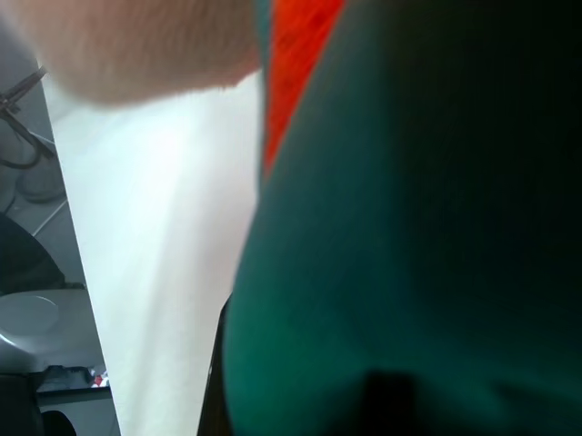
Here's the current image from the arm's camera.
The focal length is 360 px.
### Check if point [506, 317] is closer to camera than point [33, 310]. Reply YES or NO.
YES.

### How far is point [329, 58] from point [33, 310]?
I get 0.414m.

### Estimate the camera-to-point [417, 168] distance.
It's about 0.061m away.

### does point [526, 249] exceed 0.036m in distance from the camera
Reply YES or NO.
YES.

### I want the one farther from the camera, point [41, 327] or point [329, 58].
point [41, 327]

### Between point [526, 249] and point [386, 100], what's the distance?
Best guess: 0.034m.

